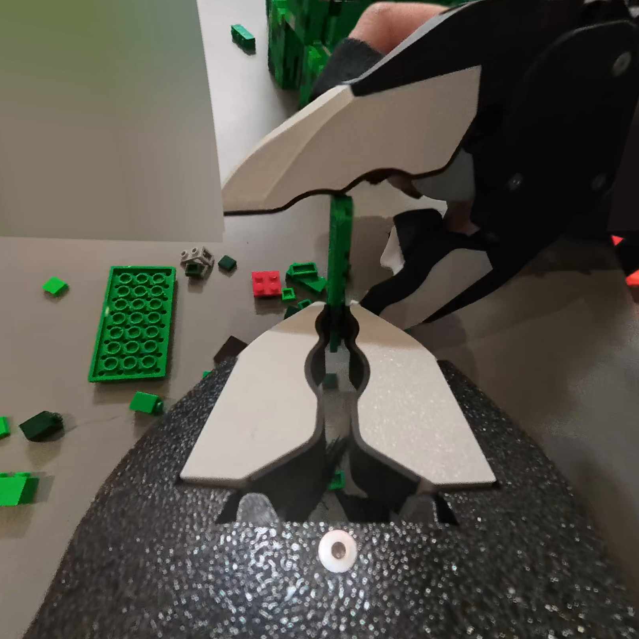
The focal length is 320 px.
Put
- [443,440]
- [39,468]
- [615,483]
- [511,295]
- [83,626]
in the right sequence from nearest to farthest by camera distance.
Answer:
1. [83,626]
2. [443,440]
3. [39,468]
4. [615,483]
5. [511,295]

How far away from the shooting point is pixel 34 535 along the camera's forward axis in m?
0.13

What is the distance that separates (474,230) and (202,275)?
14.7 cm

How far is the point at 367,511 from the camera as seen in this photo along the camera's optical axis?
0.484 feet

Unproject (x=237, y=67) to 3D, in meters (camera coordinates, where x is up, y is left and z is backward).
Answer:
(0.223, 0.070, -0.294)

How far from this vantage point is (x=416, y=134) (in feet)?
0.33

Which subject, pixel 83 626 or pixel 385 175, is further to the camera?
pixel 385 175

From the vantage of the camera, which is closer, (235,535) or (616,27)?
(235,535)

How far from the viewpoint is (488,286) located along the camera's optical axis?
15.1 cm

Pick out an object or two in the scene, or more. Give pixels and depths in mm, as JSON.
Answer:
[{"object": "big green model", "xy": [304, 10], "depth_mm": 222}, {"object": "green plate", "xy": [339, 262], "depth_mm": 113}]

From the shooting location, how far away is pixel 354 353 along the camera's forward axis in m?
0.10

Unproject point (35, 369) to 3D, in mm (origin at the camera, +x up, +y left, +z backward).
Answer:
(-24, 131, -156)

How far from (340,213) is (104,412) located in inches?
5.48

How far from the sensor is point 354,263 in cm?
21.5

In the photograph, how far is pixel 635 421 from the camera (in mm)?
191

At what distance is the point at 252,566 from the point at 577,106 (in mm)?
156

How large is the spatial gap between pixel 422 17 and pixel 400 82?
53 millimetres

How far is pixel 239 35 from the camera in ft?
1.00
